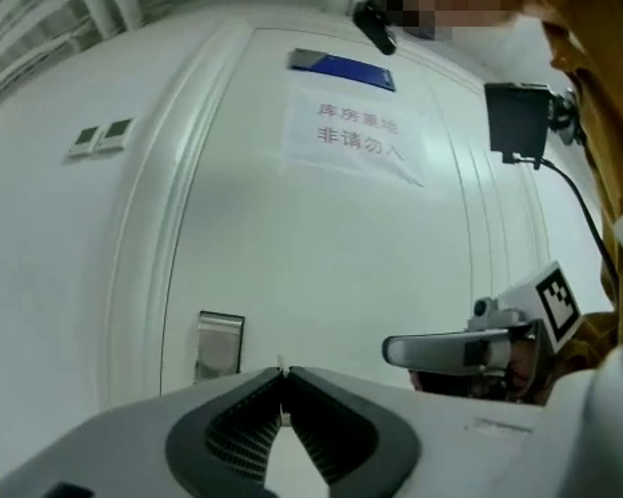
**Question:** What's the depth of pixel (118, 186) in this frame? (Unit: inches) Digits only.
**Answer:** 11

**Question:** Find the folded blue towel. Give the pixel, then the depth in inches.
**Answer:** not in frame

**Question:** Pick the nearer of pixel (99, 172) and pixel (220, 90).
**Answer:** pixel (99, 172)

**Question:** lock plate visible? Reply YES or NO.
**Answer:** YES

